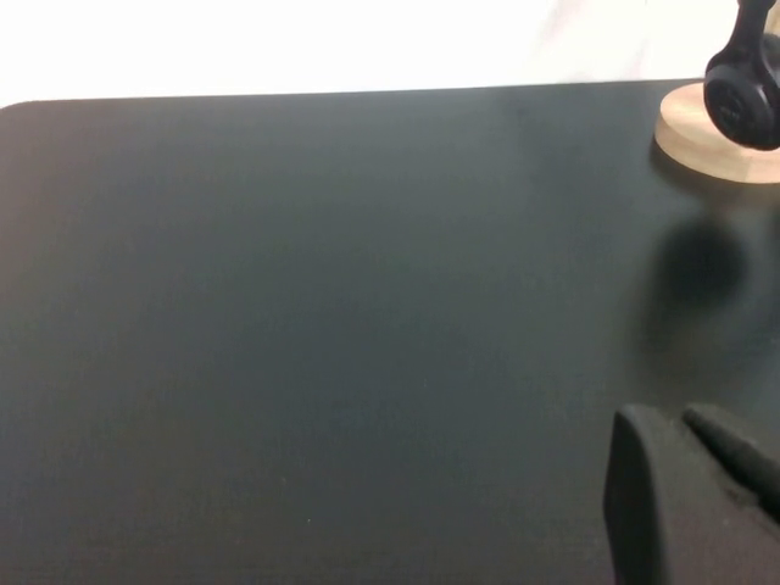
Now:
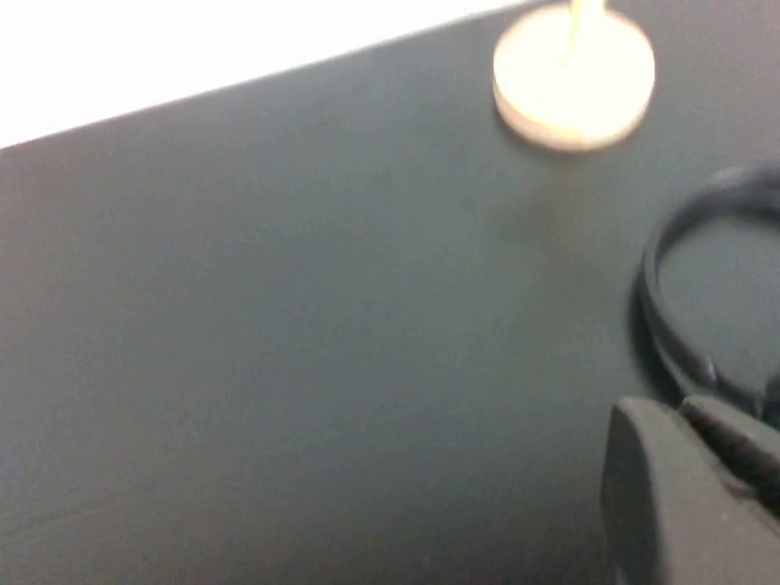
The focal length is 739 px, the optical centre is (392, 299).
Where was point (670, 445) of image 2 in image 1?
on the gripper
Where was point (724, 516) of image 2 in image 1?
on the gripper
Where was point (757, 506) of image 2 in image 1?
on the gripper
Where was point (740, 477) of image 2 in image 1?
on the gripper
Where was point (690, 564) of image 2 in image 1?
on the gripper
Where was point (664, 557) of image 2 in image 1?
on the gripper
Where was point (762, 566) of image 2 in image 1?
on the gripper
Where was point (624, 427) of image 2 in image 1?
on the gripper
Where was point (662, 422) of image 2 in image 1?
on the gripper
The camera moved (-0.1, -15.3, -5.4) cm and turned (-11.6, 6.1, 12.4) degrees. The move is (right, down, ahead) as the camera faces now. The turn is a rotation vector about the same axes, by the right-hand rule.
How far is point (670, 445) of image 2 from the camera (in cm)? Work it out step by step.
In image 1: it moves with the camera, so can't triangulate
Depth by eye ≈ 10.0 cm
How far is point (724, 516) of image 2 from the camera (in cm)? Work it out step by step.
In image 1: it moves with the camera, so can't triangulate
Depth by eye ≈ 8.3 cm
